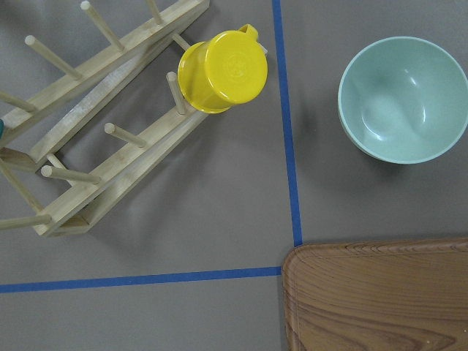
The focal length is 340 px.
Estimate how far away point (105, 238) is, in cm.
41.6
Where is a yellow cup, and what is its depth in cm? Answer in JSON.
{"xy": [221, 73], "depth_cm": 31.1}
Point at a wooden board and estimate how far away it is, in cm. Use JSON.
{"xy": [390, 295], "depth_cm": 37.6}
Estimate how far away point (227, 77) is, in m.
0.314
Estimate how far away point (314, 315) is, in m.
0.380
